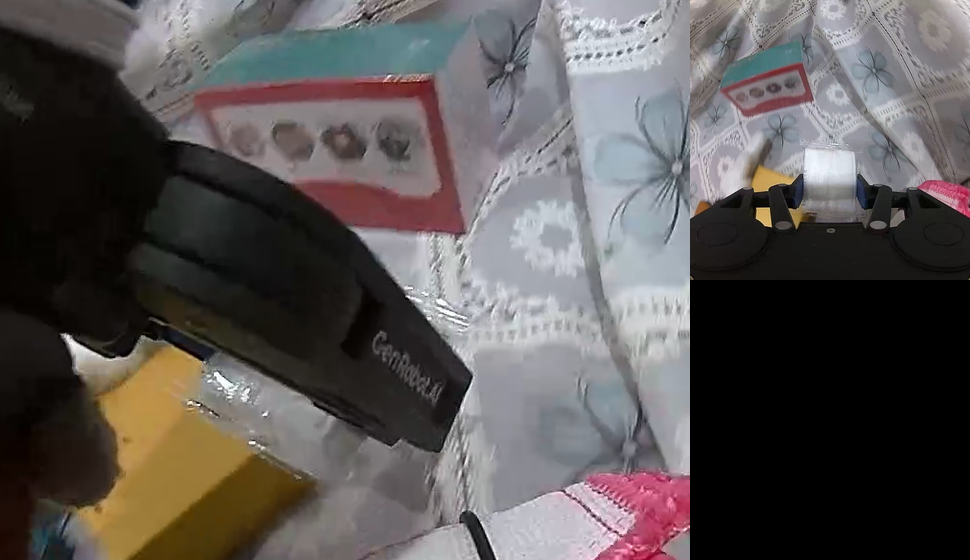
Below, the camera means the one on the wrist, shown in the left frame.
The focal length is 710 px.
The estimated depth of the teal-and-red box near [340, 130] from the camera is 35 centimetres.
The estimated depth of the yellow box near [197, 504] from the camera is 24 centimetres.
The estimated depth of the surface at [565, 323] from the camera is 29 centimetres.
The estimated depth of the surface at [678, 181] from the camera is 28 centimetres.
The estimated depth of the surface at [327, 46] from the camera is 36 centimetres.
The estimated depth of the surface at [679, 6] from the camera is 27 centimetres.
